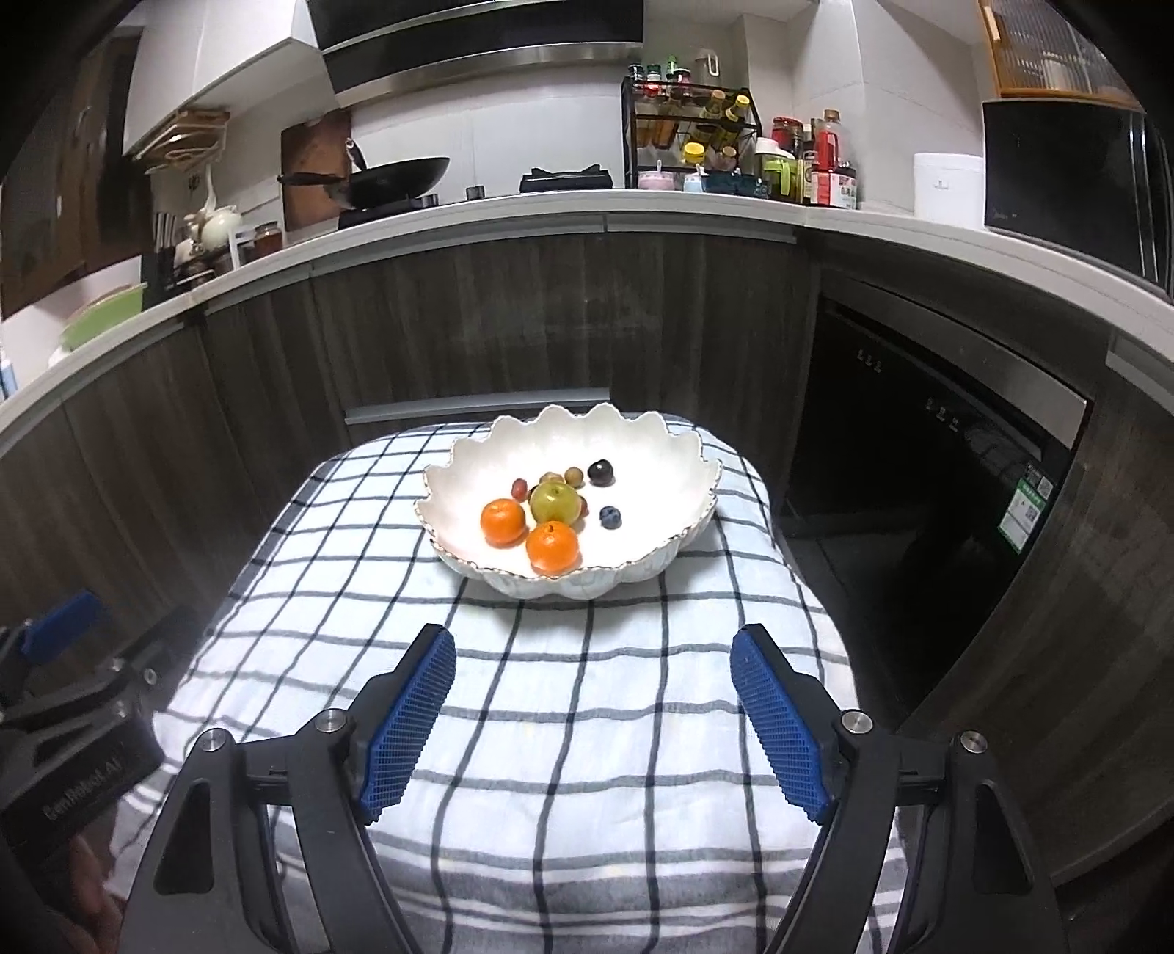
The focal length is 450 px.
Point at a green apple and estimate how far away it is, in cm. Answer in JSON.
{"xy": [555, 500], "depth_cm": 41.1}
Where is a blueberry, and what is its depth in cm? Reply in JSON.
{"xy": [610, 516], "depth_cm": 43.4}
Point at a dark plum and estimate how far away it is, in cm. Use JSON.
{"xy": [600, 472], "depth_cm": 49.3}
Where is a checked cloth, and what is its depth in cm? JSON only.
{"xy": [588, 698], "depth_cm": 29.5}
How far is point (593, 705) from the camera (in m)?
0.289
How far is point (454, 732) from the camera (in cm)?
27.2
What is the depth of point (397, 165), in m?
0.720
